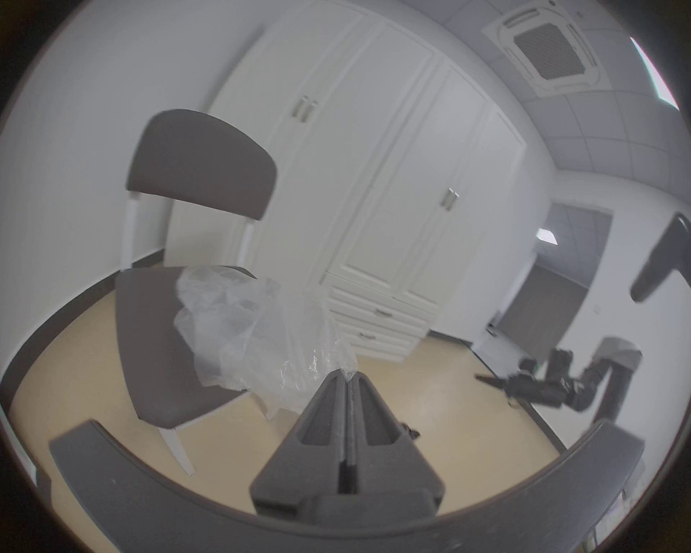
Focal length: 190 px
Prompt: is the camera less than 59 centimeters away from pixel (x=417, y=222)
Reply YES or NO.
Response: NO.

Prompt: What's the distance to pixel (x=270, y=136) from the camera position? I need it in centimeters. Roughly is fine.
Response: Roughly 61 centimeters.

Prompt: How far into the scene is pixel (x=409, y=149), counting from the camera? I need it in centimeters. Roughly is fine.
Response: Pixel (x=409, y=149) sits about 71 centimeters away.

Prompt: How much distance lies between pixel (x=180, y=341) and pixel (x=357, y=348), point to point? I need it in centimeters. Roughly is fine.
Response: About 101 centimeters apart.

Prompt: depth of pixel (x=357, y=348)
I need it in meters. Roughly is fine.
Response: Roughly 1.11 meters from the viewpoint.

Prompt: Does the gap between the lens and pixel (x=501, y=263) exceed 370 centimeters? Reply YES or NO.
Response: NO.

